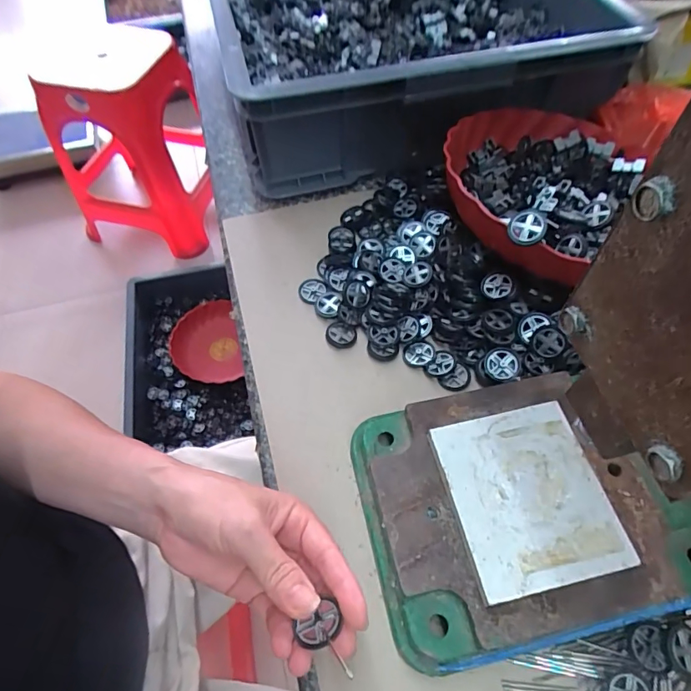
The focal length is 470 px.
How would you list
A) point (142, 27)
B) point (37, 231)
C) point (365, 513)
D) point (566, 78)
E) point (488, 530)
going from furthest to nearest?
1. point (142, 27)
2. point (37, 231)
3. point (566, 78)
4. point (365, 513)
5. point (488, 530)

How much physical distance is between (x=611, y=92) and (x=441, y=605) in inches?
20.45

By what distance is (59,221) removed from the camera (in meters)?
1.484

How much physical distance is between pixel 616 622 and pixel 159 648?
354mm

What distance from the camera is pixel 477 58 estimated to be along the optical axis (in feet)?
1.397

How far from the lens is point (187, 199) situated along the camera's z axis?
4.233 feet

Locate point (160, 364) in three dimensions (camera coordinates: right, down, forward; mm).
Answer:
(-450, 46, 1145)

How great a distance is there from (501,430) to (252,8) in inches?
27.83

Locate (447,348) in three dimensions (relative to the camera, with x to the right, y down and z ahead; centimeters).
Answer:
(8.7, 0.3, 40.1)

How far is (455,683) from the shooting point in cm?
28.5

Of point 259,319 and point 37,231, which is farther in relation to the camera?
point 37,231

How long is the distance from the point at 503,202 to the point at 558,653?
1.090ft

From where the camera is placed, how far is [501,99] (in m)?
0.473

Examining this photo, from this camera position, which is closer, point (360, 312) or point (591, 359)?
point (591, 359)

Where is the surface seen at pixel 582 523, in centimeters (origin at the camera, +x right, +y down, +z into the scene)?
(14.2, 10.7, 28.2)

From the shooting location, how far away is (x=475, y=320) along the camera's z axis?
40.2cm

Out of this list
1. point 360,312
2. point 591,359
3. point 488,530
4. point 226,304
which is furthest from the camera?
point 226,304

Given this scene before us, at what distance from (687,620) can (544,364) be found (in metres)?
0.185

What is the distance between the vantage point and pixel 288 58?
570mm

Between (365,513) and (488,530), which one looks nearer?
(488,530)

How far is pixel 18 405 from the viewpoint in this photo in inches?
13.48

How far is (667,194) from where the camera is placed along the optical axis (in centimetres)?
12.3

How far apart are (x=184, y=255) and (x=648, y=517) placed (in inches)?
52.16
